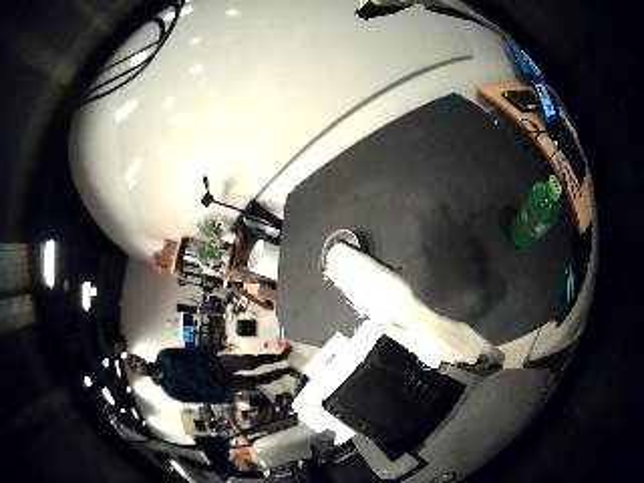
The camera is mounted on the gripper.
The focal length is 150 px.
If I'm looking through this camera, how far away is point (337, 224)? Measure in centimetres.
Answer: 63.3 cm.
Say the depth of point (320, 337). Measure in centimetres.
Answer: 49.4 cm.
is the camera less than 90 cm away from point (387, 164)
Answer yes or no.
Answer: Yes.
